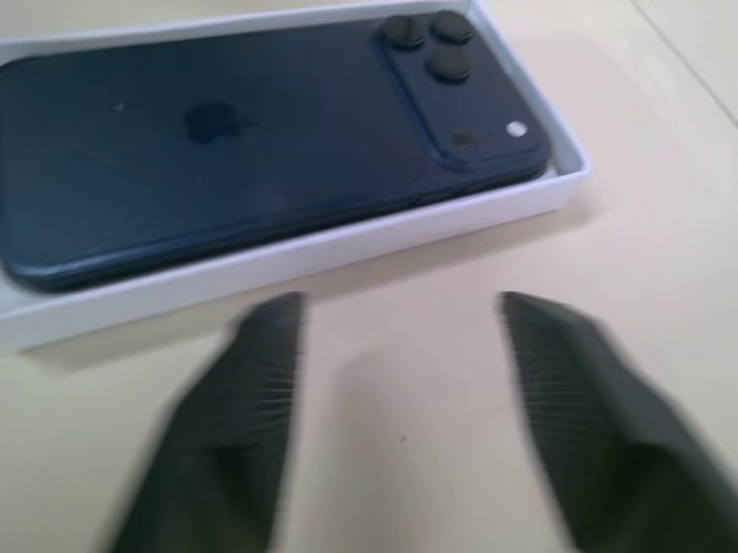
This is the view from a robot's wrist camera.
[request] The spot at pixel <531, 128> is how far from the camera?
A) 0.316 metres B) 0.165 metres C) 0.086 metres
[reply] B)
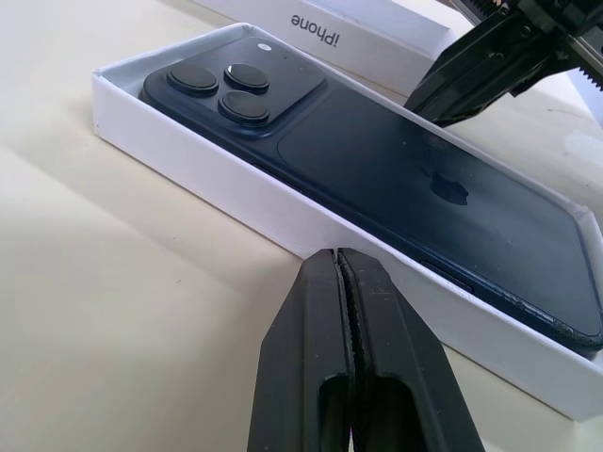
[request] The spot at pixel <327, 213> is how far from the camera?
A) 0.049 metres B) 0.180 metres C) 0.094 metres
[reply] C)
